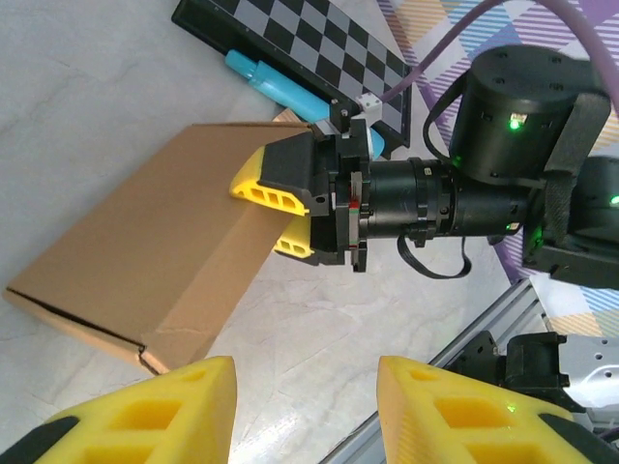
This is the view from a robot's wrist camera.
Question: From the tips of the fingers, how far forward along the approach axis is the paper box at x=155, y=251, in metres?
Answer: 0.150

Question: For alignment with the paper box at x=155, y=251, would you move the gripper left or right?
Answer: left

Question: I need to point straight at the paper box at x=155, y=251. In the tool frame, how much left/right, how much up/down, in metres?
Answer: 0.098 to the left; 0.048 down

